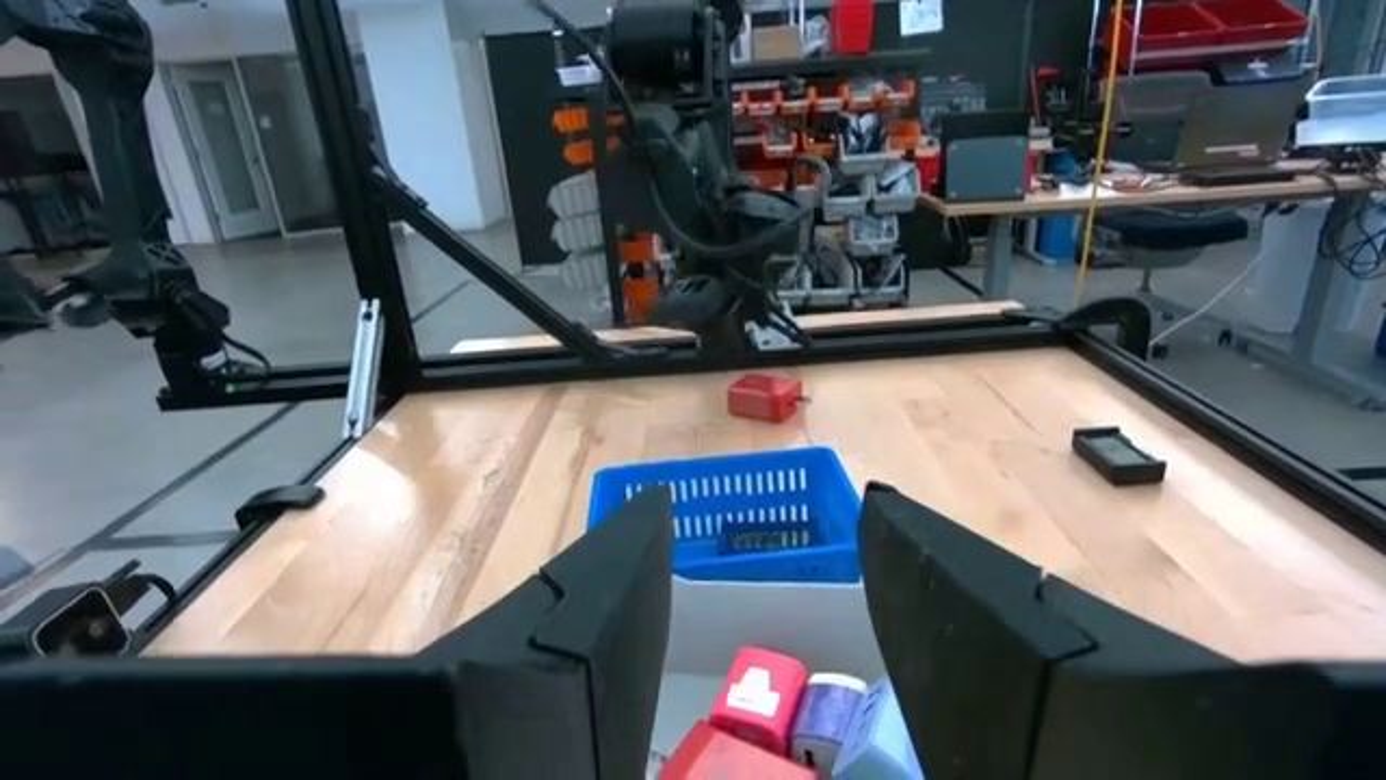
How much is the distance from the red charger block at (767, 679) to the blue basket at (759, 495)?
156 mm
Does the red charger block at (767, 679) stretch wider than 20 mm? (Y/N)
Y
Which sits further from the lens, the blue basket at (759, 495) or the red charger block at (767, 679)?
The blue basket
